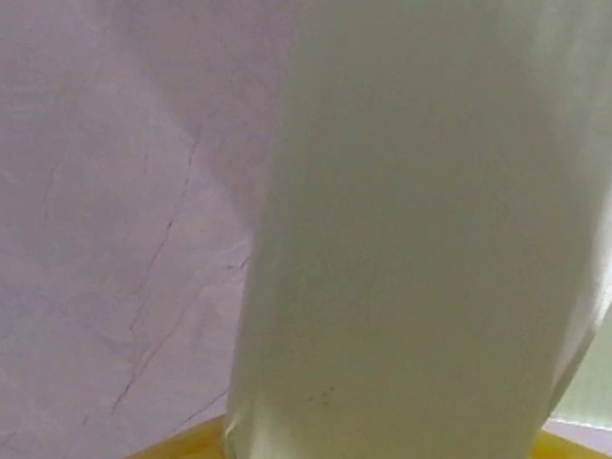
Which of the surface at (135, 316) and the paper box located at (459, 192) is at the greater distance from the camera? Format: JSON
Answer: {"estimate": "surface at (135, 316)"}
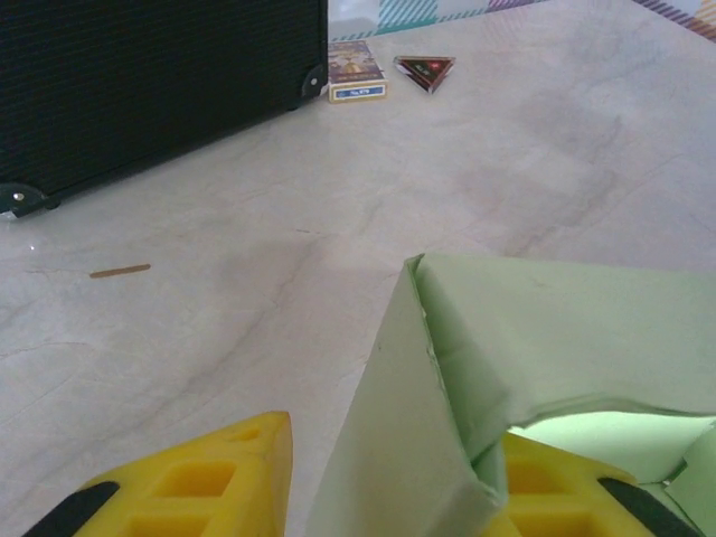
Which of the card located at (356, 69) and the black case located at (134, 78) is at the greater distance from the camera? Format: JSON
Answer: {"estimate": "card"}
